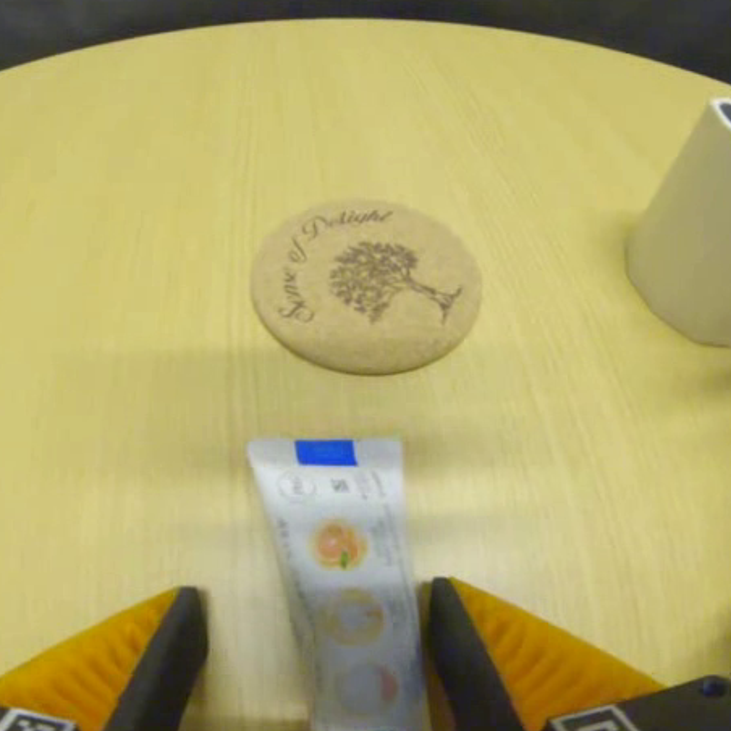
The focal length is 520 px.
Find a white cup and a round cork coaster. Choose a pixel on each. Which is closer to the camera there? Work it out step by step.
White cup: pixel (707, 257), depth ≈ 16.5 cm
Round cork coaster: pixel (361, 269), depth ≈ 21.9 cm
Comparison: 16.5 < 21.9
Closer: white cup
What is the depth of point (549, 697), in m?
0.080
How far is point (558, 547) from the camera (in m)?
0.158
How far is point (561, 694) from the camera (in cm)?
8.0
